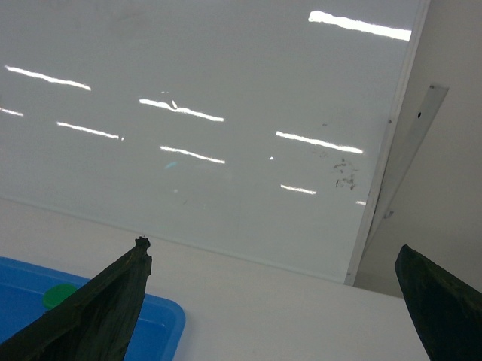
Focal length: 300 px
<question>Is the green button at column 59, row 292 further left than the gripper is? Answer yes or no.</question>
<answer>Yes.</answer>
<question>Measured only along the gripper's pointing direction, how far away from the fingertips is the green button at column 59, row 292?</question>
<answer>17.1 cm.</answer>
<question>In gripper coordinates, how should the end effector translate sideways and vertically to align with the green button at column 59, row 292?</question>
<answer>Left 24.0 cm, down 22.7 cm.</answer>
